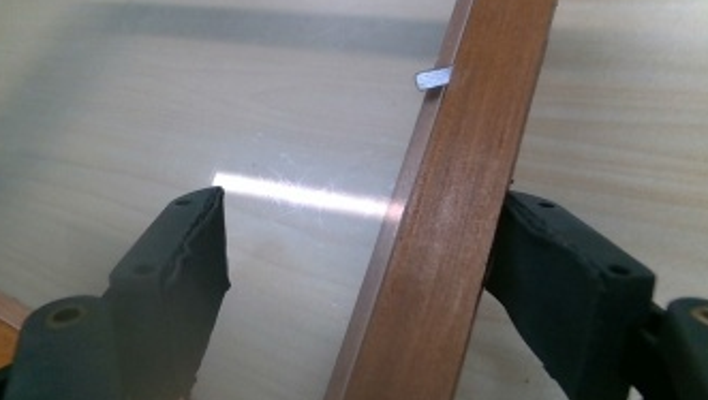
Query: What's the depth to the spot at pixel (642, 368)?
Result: About 2.8 in.
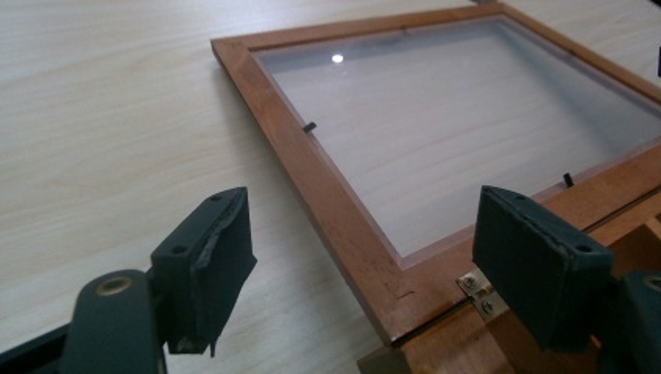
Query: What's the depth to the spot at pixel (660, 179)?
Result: About 6.5 in.
